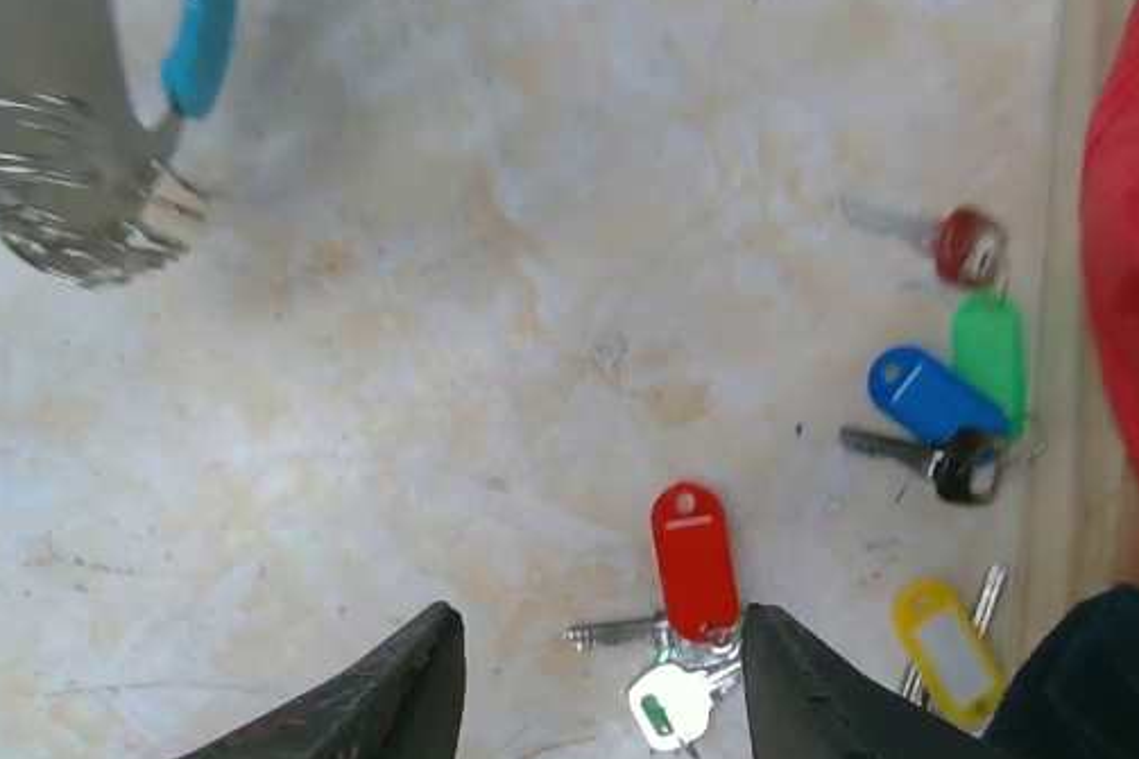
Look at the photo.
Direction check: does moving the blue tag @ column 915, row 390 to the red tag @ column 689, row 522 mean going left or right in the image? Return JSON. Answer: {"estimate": "left"}
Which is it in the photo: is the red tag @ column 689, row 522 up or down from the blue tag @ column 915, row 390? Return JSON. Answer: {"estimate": "down"}
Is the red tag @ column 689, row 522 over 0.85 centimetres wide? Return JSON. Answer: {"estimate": true}
